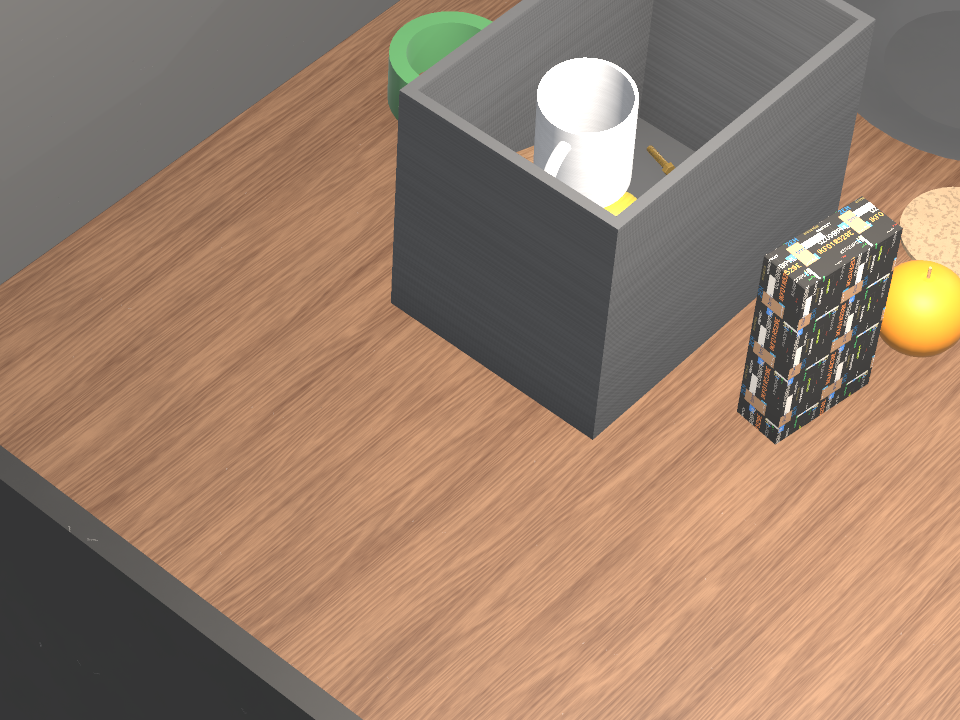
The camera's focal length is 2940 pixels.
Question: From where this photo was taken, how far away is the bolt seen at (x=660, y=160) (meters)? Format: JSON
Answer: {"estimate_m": 2.35}

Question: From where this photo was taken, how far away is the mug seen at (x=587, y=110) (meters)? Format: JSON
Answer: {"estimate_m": 2.17}

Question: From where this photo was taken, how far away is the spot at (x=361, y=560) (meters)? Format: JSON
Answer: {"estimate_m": 2.07}

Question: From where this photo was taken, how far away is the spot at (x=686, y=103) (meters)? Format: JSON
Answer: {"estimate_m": 2.34}

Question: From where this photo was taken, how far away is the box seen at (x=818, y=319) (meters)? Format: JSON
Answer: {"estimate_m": 2.09}

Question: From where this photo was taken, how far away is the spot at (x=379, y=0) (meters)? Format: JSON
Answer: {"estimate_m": 2.81}

